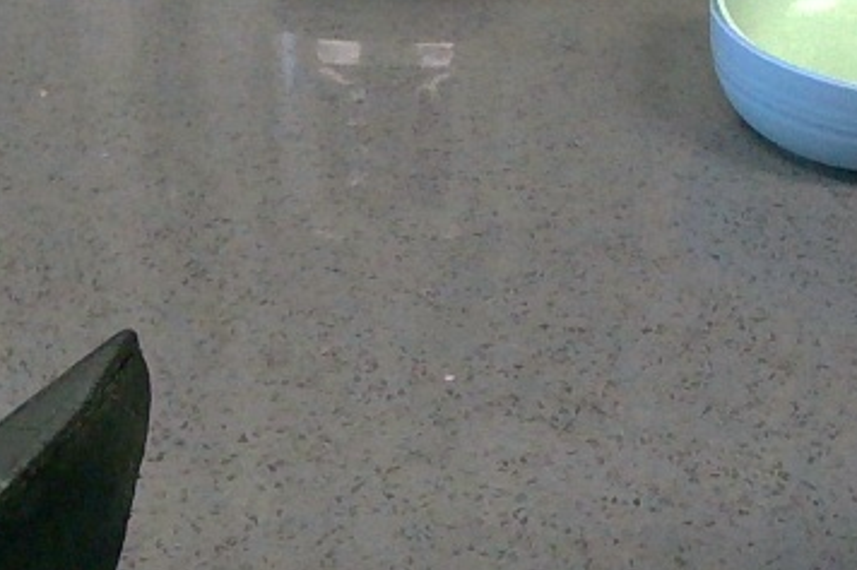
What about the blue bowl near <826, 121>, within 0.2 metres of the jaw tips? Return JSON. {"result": false}
